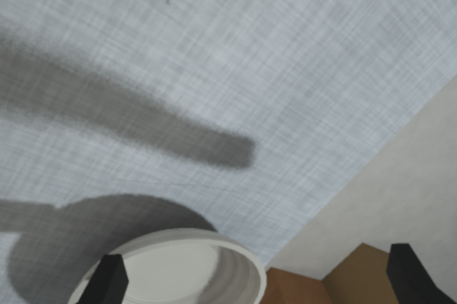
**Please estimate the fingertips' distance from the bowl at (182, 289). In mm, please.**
around 74 mm

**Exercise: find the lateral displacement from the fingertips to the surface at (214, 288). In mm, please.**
23 mm to the left

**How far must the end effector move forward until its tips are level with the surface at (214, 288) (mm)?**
around 36 mm

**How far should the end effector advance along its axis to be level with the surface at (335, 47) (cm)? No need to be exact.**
around 4 cm

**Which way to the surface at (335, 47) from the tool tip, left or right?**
right

